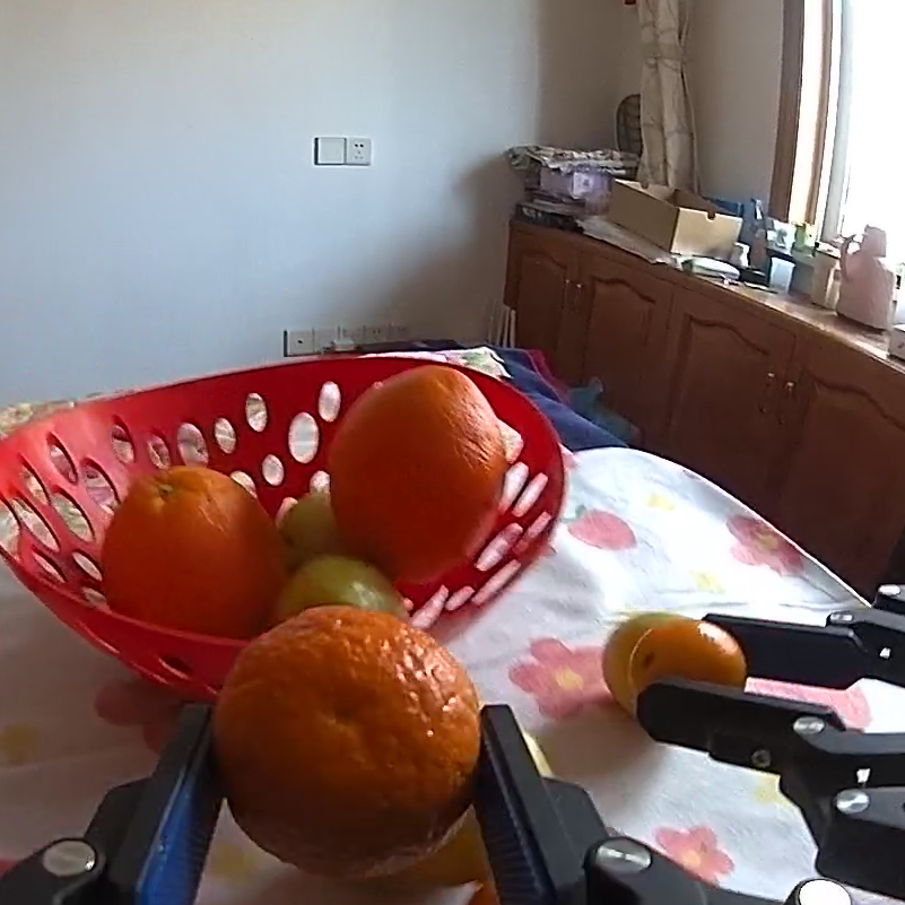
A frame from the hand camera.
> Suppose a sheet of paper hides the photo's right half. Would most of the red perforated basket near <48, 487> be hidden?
no
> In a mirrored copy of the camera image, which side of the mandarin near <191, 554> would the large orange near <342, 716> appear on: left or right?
left
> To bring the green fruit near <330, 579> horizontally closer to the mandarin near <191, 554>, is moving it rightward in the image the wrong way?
yes
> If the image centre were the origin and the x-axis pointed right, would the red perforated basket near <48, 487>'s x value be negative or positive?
negative
